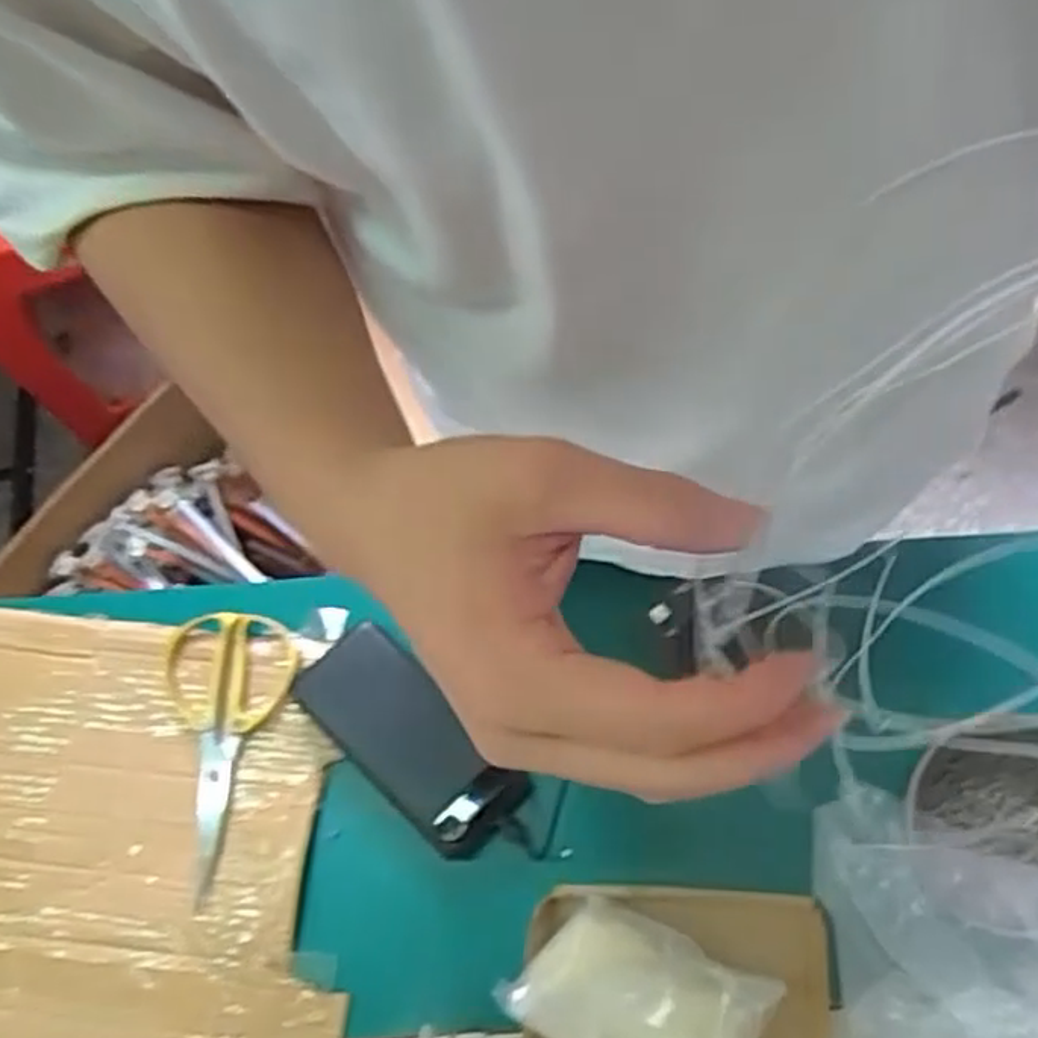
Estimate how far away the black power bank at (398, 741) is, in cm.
61.6
